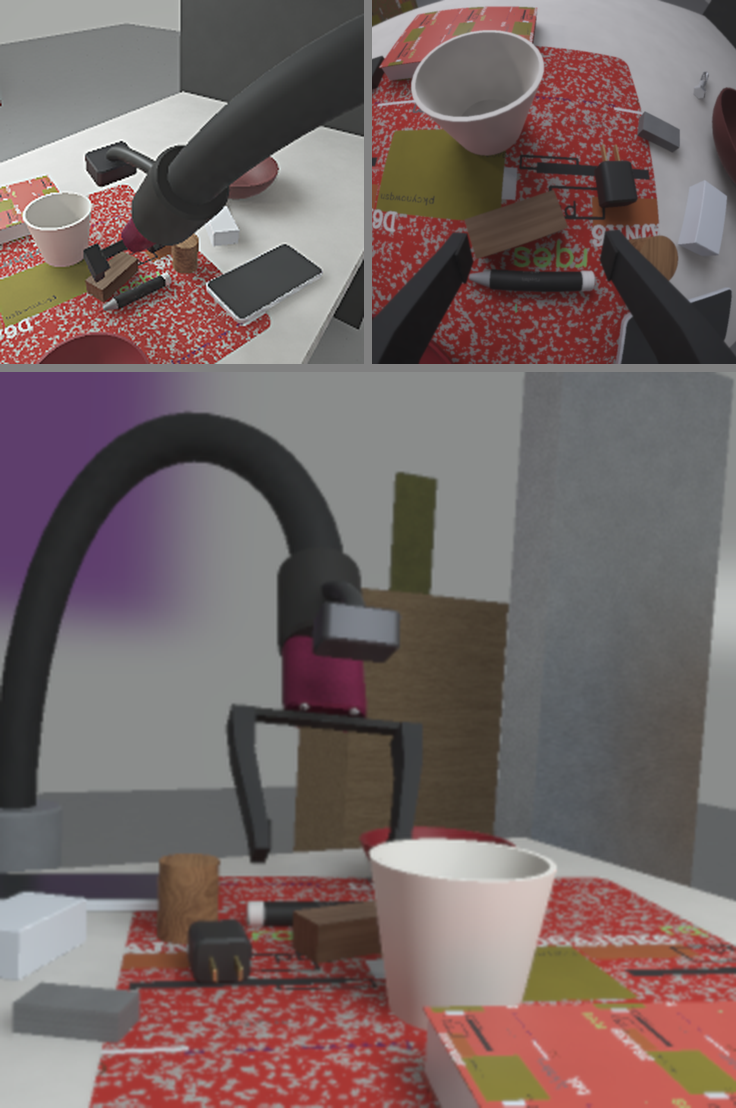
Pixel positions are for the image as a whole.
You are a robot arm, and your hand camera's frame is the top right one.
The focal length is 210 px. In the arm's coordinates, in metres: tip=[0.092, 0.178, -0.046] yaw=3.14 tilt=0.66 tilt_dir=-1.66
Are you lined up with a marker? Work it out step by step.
Marker: pixel (535, 280)
Spot straight below the gripper: (532, 248)
Gap right in the image ~ 0.001 m
Gap up in the image ~ -0.025 m
Image right, in the arm's axes = (cos(yaw), sin(yaw)) = (cos(3.14), sin(3.14)) = (-1.000, 0.002)
Image up, in the arm's axes = (-sin(yaw), cos(yaw)) = (-0.002, -1.000)
Move = gap right * image right + gap up * image up = 0.001 * (-1.000, 0.002) + (-0.025) * (-0.002, -1.000) = (-0.001, 0.025) m
Goal = tip + move = (0.092, 0.178) + (-0.001, 0.025) = (0.091, 0.203) m
Distance to move = sqrt((-0.001)**2 + 0.025**2) = 0.025 m
Lined up (within 0.02 m)? 0.025 >= 0.02, so no
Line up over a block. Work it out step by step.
Block: pixel (515, 224)
Spot straight below the gripper: (532, 248)
Gap right in the image ~ -0.013 m
Gap up in the image ~ 0.016 m
Image right, in the arm's axes = (cos(yaw), sin(yaw)) = (cos(3.14), sin(3.14)) = (-1.000, 0.002)
Image up, in the arm's axes = (-sin(yaw), cos(yaw)) = (-0.002, -1.000)
Move = gap right * image right + gap up * image up = -0.013 * (-1.000, 0.002) + 0.016 * (-0.002, -1.000) = (0.013, -0.016) m
Goal = tip + move = (0.092, 0.178) + (0.013, -0.016) = (0.105, 0.162) m
Distance to move = sqrt(0.013**2 + (-0.016)**2) = 0.021 m
Lined up before moving (within 0.02 m)? 0.021 >= 0.02, so no
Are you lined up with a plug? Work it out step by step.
Plug: pixel (615, 181)
Spot straight below the gripper: (532, 248)
Gap right in the image ~ 0.065 m
Gap up in the image ~ 0.048 m
Image right, in the arm's axes = (cos(yaw), sin(yaw)) = (cos(3.14), sin(3.14)) = (-1.000, 0.002)
Image up, in the arm's axes = (-sin(yaw), cos(yaw)) = (-0.002, -1.000)
Move = gap right * image right + gap up * image up = 0.065 * (-1.000, 0.002) + 0.048 * (-0.002, -1.000) = (-0.065, -0.048) m
Goal = tip + move = (0.092, 0.178) + (-0.065, -0.048) = (0.027, 0.130) m
Distance to move = sqrt((-0.065)**2 + (-0.048)**2) = 0.081 m
Lined up (within 0.02 m)? 0.081 >= 0.02, so no
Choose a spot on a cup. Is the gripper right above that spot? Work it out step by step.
Cup: pixel (480, 88)
Spot straight below the gripper: (532, 248)
Gap right in the image ~ -0.049 m
Gap up in the image ~ 0.143 m
Image right, in the arm's axes = (cos(yaw), sin(yaw)) = (cos(3.14), sin(3.14)) = (-1.000, 0.002)
Image up, in the arm's axes = (-sin(yaw), cos(yaw)) = (-0.002, -1.000)
Move = gap right * image right + gap up * image up = -0.049 * (-1.000, 0.002) + 0.143 * (-0.002, -1.000) = (0.049, -0.143) m
Goal = tip + move = (0.092, 0.178) + (0.049, -0.143) = (0.141, 0.035) m
Distance to move = sqrt(0.049**2 + (-0.143)**2) = 0.151 m
Lined up (within 0.02 m)? 0.151 >= 0.02, so no
